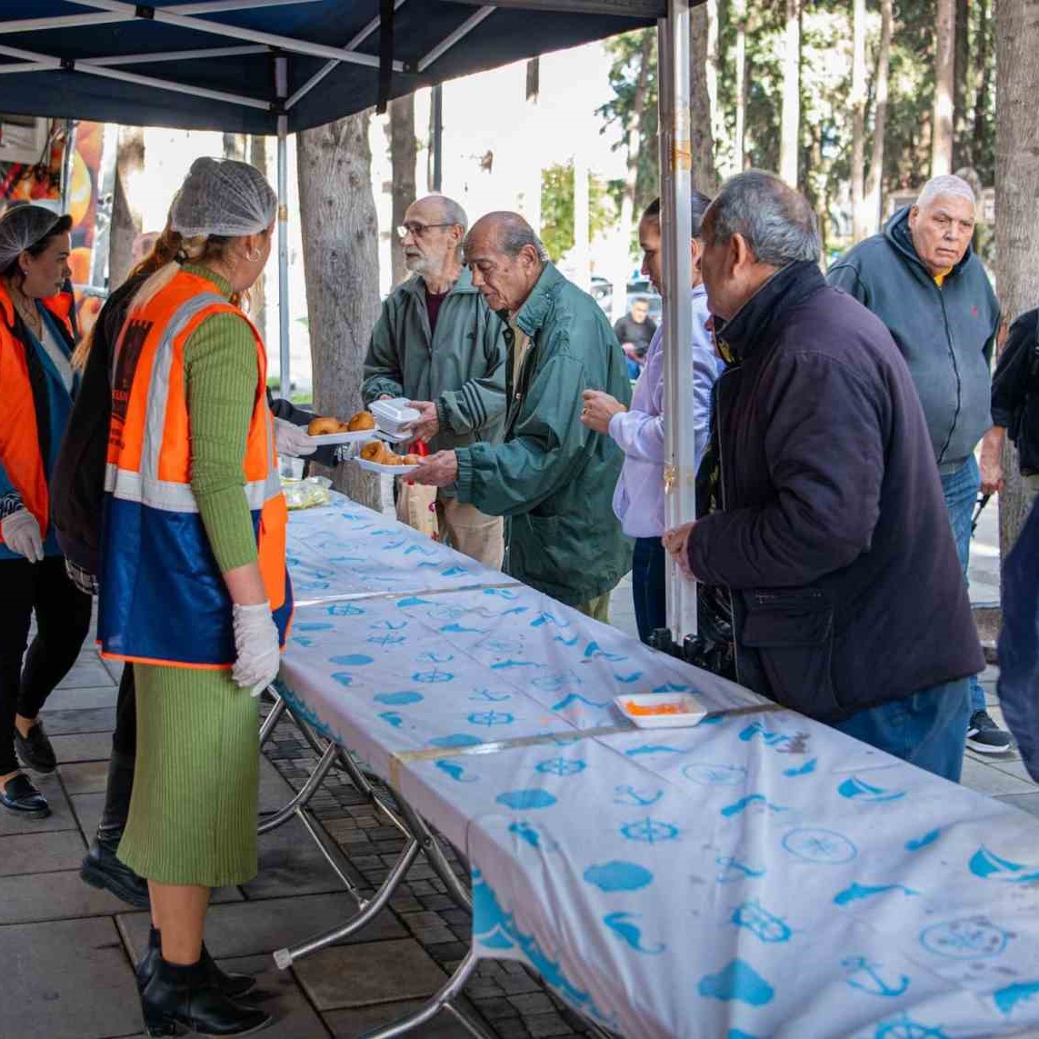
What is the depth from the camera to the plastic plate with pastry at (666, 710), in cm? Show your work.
Opposite edges: (620, 711), (706, 709)
Physical size parallel to the image plane ≈ 14.9 cm
Apparent size = √((706 − 620)² + (711 − 709)²) = 86 px
Focal length ≈ 1490 px
Distance from the camera = focal length × physical size / apparent size = 1490 × 14.9 / 86 = 258.2 cm
